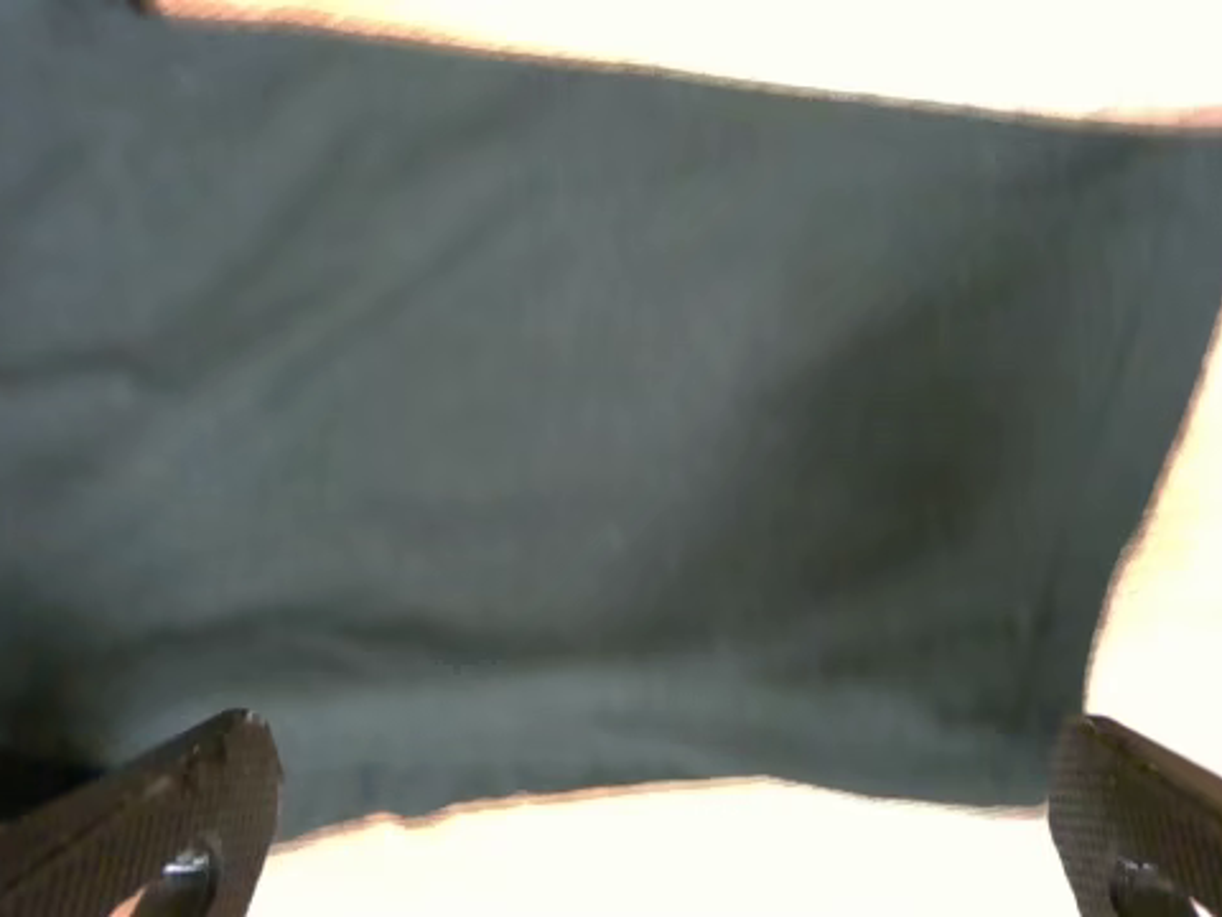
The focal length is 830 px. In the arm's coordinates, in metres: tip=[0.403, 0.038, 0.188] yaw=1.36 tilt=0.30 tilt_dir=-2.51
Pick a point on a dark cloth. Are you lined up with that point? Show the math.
Dark cloth: pixel (543, 421)
Going straight down, the gripper lands at: (797, 431)
Gap right in the picture ≈ -0.093 m
Gap up in the picture ≈ -0.001 m
Picture right, in the arm's axes = (cos(yaw), sin(yaw)) = (cos(1.36), sin(1.36)) = (0.209, 0.978)
Picture up, in the arm's axes = (-sin(yaw), cos(yaw)) = (-0.978, 0.209)
Move = gap right × picture right + gap up × picture up = -0.093 × (0.209, 0.978) + (-0.001) × (-0.978, 0.209) = (-0.018, -0.091) m
Target = tip + move = (0.403, 0.038) + (-0.018, -0.091) = (0.385, -0.053) m
Distance to move = √((-0.018)² + (-0.091)²) = 0.093 m
Lined up (within 0.02 m)? 0.093 ≥ 0.02, so no
